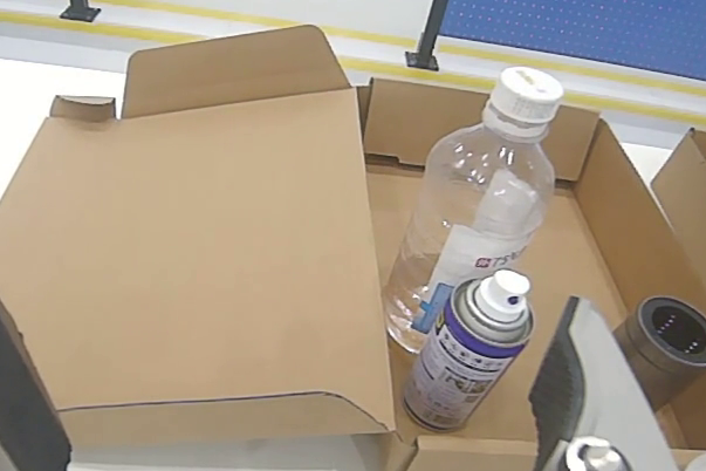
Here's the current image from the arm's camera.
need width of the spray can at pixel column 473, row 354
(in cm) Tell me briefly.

Somewhere near 4.1 cm.

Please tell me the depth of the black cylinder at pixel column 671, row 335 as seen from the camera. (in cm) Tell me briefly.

I'd say 32.4 cm.

